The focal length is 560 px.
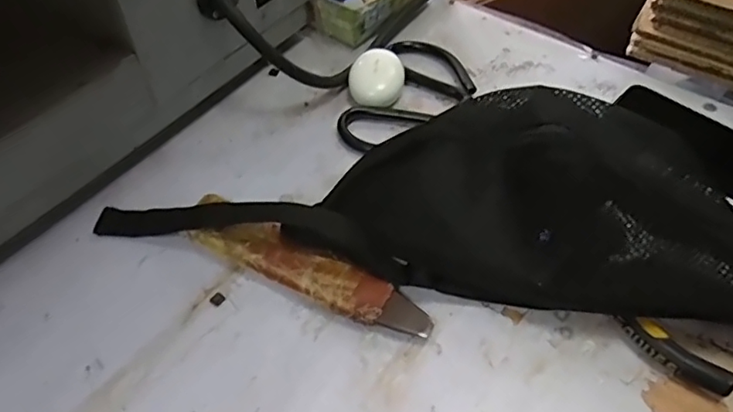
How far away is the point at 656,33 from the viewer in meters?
0.496

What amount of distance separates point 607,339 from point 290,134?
283 mm

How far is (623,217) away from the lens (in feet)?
1.088

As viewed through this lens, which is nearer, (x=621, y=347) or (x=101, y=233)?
(x=621, y=347)

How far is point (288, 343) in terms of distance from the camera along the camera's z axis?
0.356 meters

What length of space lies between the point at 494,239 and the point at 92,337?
264 millimetres

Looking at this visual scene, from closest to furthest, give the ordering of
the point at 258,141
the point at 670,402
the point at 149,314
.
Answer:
the point at 670,402
the point at 149,314
the point at 258,141

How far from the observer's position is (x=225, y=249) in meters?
0.384

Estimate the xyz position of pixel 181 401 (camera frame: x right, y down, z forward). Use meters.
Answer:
(-0.109, 0.116, 0.333)

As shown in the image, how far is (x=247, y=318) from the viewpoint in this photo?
36.7 centimetres

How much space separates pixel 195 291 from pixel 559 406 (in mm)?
241

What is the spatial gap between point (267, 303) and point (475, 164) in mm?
163

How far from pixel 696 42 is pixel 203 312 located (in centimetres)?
45.6

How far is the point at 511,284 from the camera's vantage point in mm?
358

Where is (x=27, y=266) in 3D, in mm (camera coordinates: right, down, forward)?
(-238, 42, 395)

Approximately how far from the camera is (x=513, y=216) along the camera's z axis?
35.6 cm

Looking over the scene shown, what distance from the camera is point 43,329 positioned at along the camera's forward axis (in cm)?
36.1

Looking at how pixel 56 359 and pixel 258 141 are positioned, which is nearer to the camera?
pixel 56 359

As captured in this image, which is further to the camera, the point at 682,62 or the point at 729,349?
the point at 682,62

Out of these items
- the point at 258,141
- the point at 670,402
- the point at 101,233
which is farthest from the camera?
the point at 258,141

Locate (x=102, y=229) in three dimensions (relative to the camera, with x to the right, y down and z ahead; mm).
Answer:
(-192, 17, 410)

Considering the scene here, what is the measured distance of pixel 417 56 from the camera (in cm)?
53.0

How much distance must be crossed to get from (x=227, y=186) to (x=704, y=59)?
1.363 feet
